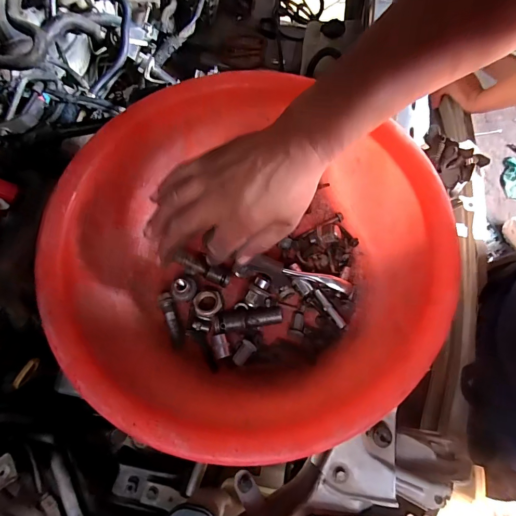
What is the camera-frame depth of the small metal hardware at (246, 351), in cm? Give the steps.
Edges: (252, 342), (233, 362)
Physical size across the line of sight ≈ 3.0 cm
Size in pixels = √((252 - 233)² + (362 - 342)²) = 28 px
Focal length ≈ 350 px
Depth = focal length · physical size / size in pixels = 350 · 3.0 / 28 = 37.5 cm
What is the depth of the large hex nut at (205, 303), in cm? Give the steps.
Edges: (193, 305), (222, 305)
Physical size across the line of sight ≈ 3.4 cm
Size in pixels = 222 - 193 = 29 px
Depth = focal length · physical size / size in pixels = 350 · 3.4 / 29 = 41.0 cm
